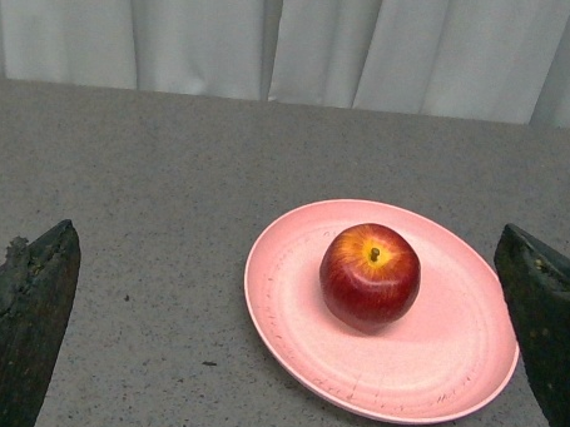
Operator: In camera-relative terms, what left/right, up/down and forward/back movement carries the apple at (370, 272) to the position of the plate at (436, 365)? Report lengths in inches. Count right and down and forward as positive.
Robot: 2.2, 3.0, 0.4
Operator: For grasp planning: is the width of the apple more than 1 inch?
Robot: yes
